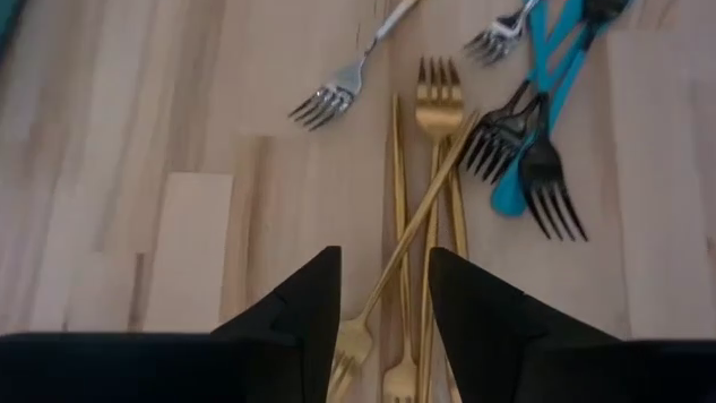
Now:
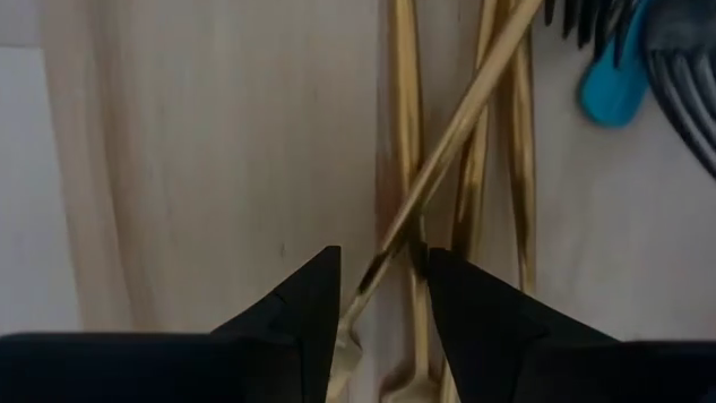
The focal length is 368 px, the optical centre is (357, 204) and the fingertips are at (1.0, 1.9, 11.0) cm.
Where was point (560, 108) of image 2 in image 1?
[482, 210]
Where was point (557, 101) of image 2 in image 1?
[480, 209]
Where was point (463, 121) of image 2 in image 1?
[425, 205]
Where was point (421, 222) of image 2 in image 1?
[406, 257]
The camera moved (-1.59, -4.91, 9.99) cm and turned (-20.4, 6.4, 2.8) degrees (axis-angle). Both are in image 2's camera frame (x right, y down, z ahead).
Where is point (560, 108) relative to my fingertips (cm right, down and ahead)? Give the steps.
In image 1: (482, 210)
Lens distortion: small
Without the rotation = (482, 210) rotated by (20.4, -6.4, -2.8) degrees = (440, 70)
Disparity in x = 440 - 560 = -120 px
Pixels from centre = 440 - 357 = 83 px
Depth = (focal length × move right - pixels from centre × move ahead) / disparity = (368 × (-1.59) - 83 × 9.99) / (-120) = (-585.12 - 829.17) / (-120) = -1414.29 / (-120) = 11.8 cm
Right of the camera = (x - centre x) × depth / focal length = (560 - 357) × 11.8 / 368 = 6.5 cm
Down from the camera = (y - centre y) × depth / focal length = (108 - 204) × 11.8 / 368 = -3.1 cm
From the fingertips = (right, down, depth) - fingertips = (6.5, -3.1, 11.8) - (1.0, 1.9, 11.0) = (5.5, -5.0, 0.8) cm
If I closed now, would that point be between the fingertips? no
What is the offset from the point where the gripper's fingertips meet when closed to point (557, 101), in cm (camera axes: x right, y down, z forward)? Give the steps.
In image 1: (480, 209)
Lens distortion: small
Without the rotation = (480, 209) rotated by (20.4, -6.4, -2.8) degrees = (438, 69)
Disparity in x = 438 - 557 = -119 px
Pixels from centre = 438 - 357 = 81 px
Depth = (focal length × move right - pixels from centre × move ahead) / disparity = (368 × (-1.59) - 81 × 9.99) / (-119) = (-585.12 - 809.19) / (-119) = -1394.31 / (-119) = 11.7 cm
Right of the camera = (x - centre x) × depth / focal length = (557 - 357) × 11.7 / 368 = 6.4 cm
Down from the camera = (y - centre y) × depth / focal length = (101 - 204) × 11.7 / 368 = -3.3 cm
From the fingertips = (right, down, depth) - fingertips = (6.4, -3.3, 11.7) - (1.0, 1.9, 11.0) = (5.4, -5.2, 0.7) cm
If I closed now, would that point be between the fingertips? no
